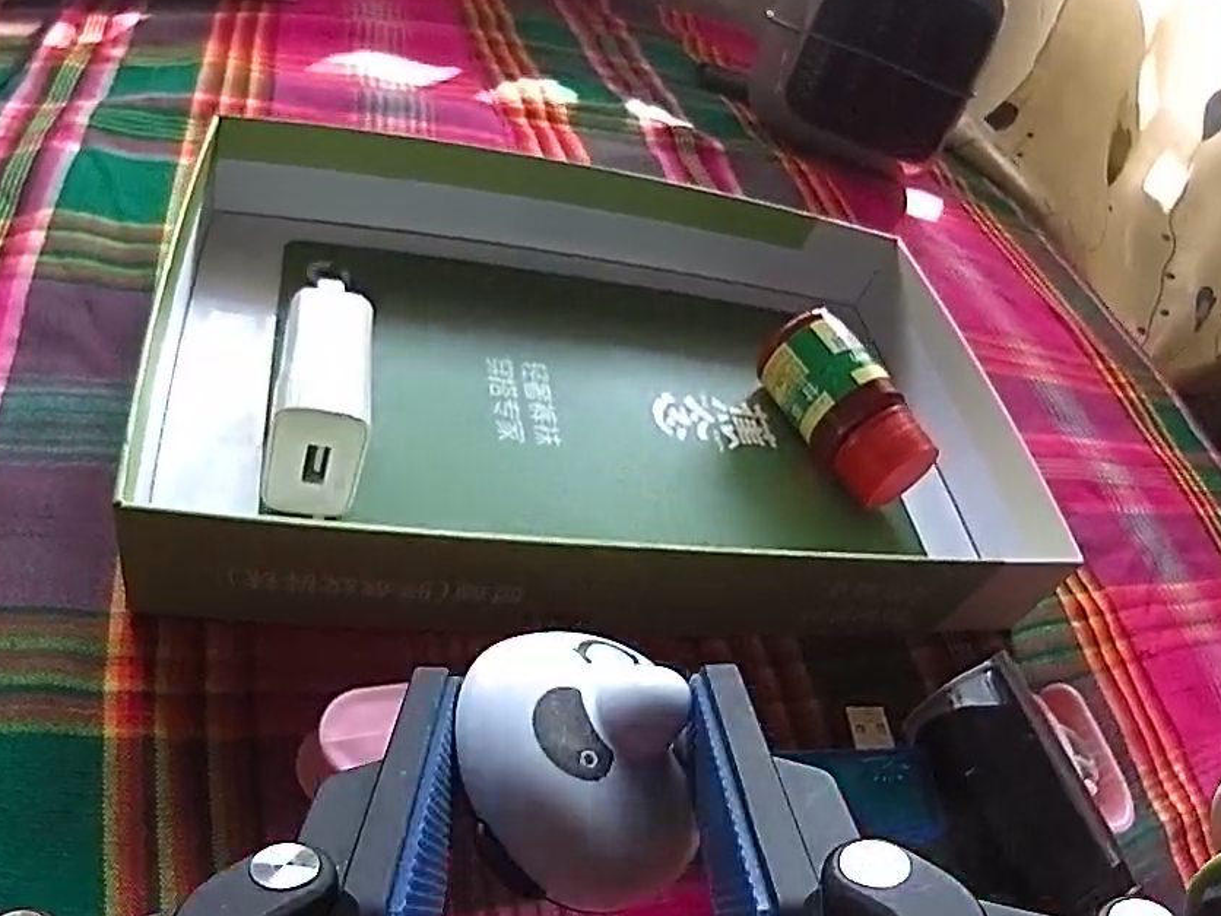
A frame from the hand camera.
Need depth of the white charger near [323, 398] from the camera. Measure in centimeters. The white charger near [323, 398] sits about 17.7cm away.
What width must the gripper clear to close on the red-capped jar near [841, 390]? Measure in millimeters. It's about 32mm across.
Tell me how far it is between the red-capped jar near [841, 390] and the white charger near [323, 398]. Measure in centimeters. Approximately 14.6cm.
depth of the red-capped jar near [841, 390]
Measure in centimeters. The red-capped jar near [841, 390] sits about 24.8cm away.
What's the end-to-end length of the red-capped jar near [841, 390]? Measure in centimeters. I'd say 6.0cm.
